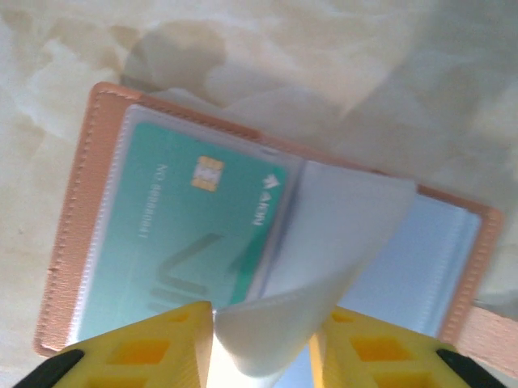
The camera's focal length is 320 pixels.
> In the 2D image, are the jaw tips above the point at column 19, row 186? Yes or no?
No
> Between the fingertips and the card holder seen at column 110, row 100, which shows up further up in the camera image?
The card holder seen at column 110, row 100
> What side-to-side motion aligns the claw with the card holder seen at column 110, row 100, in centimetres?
left 5.3
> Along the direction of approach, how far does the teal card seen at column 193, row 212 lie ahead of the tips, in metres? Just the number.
0.028
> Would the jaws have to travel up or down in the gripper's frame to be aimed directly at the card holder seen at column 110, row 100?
up
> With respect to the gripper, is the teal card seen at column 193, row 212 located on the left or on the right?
left
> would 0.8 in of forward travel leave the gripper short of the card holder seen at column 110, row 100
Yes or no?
Yes
